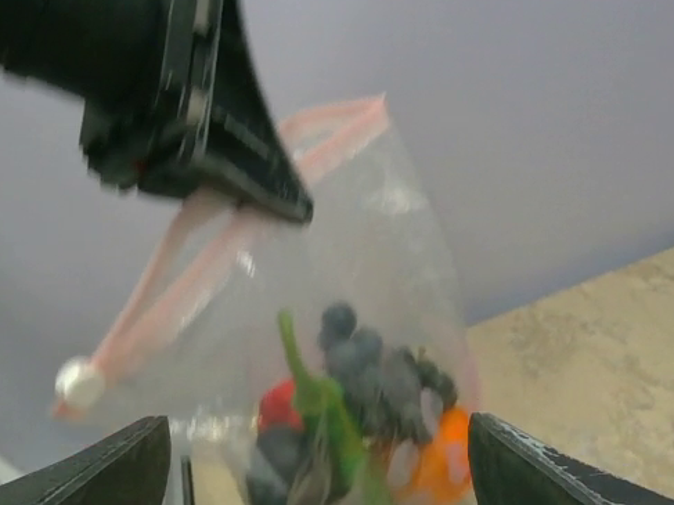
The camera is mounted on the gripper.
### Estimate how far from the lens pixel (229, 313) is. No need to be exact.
Depth: 28 centimetres.

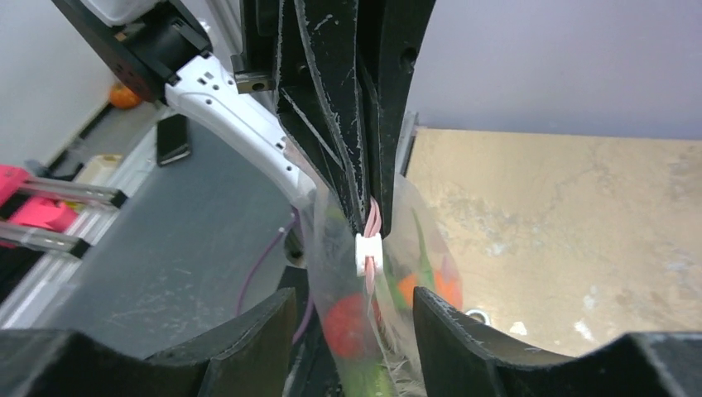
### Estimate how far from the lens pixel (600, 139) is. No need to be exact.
Depth: 57 centimetres.

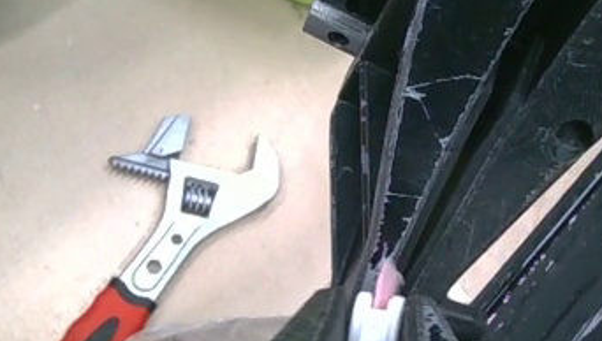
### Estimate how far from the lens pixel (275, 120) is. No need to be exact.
Depth: 51 centimetres.

